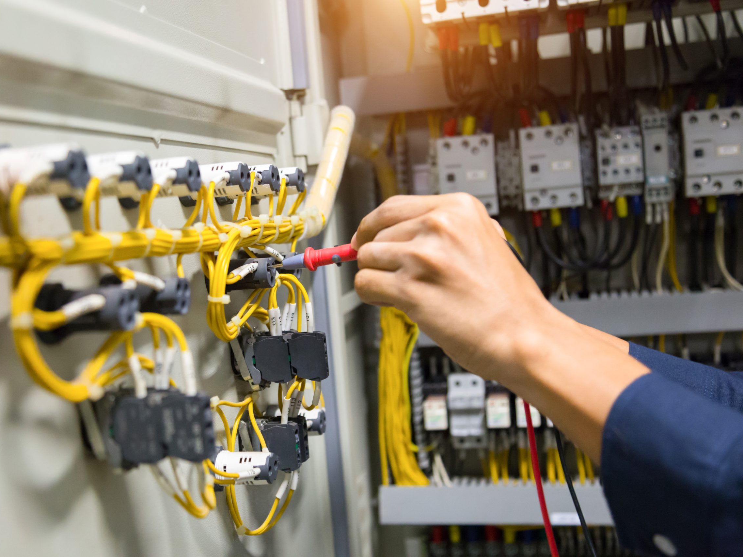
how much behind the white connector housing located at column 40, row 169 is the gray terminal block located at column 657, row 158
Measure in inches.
The range offset of the gray terminal block located at column 657, row 158 beyond the white connector housing located at column 40, row 169 is 20 inches.

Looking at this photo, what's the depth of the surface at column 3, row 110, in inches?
The surface at column 3, row 110 is at a depth of 17 inches.

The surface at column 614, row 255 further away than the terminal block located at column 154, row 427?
yes

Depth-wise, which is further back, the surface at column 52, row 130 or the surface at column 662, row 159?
Between the surface at column 52, row 130 and the surface at column 662, row 159, the more distant from the lens is the surface at column 662, row 159.

